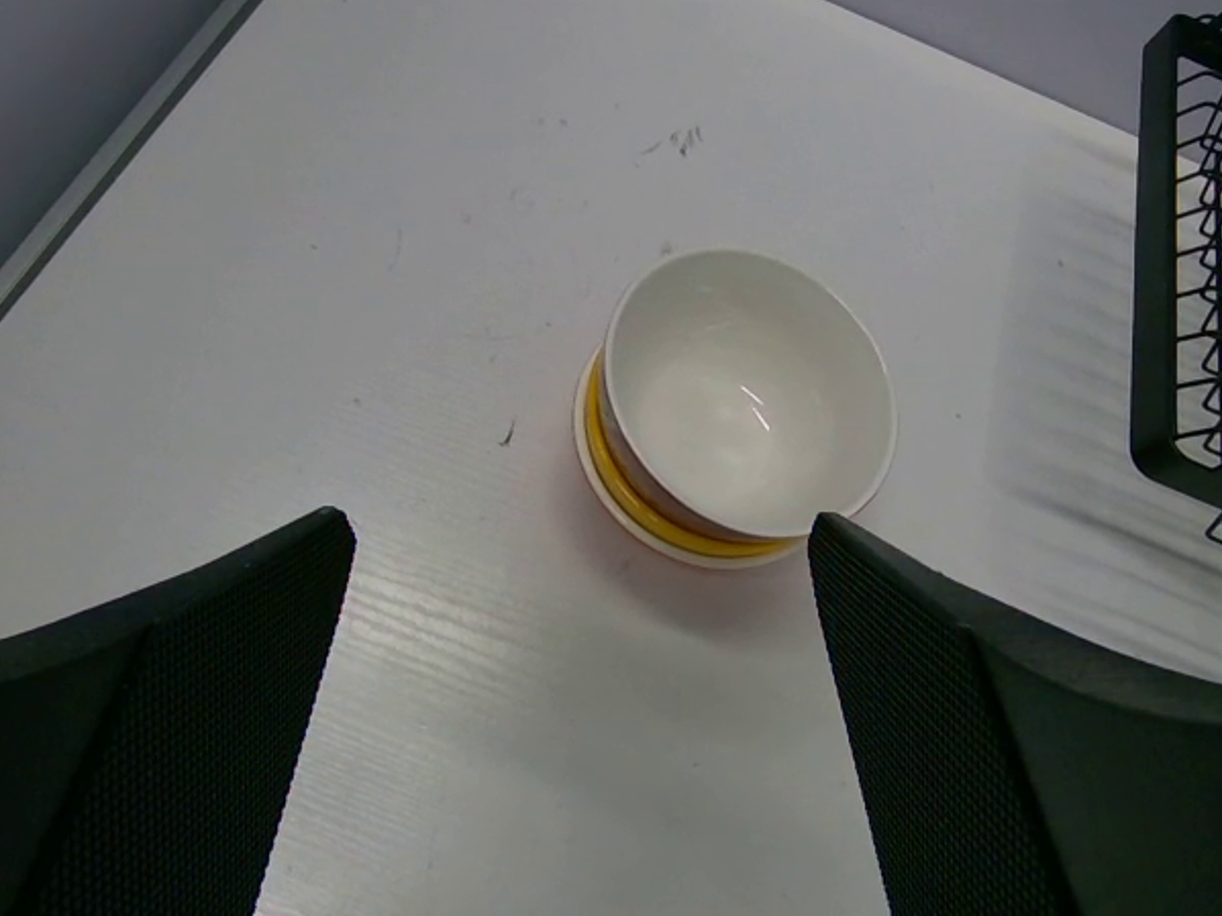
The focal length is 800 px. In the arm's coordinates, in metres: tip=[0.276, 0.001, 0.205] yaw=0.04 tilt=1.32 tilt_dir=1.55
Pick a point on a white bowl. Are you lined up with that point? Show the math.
White bowl: at (749, 415)
Where the gripper would land, going straight down: (486, 675)
Error right in the picture ~ 0.098 m
Error up in the picture ~ 0.103 m
Picture right, in the arm's axes = (cos(yaw), sin(yaw)) = (cos(0.04), sin(0.04)) = (0.999, 0.040)
Picture up, in the arm's axes = (-sin(yaw), cos(yaw)) = (-0.040, 0.999)
Move = error right * picture right + error up * picture up = 0.098 * (0.999, 0.040) + 0.103 * (-0.040, 0.999) = (0.094, 0.107) m
New position = tip + move = (0.276, 0.001) + (0.094, 0.107) = (0.370, 0.108) m
Length of the move = sqrt(0.094**2 + 0.107**2) = 0.142 m
Lined up (within 0.02 m)? 0.142 >= 0.02, so no
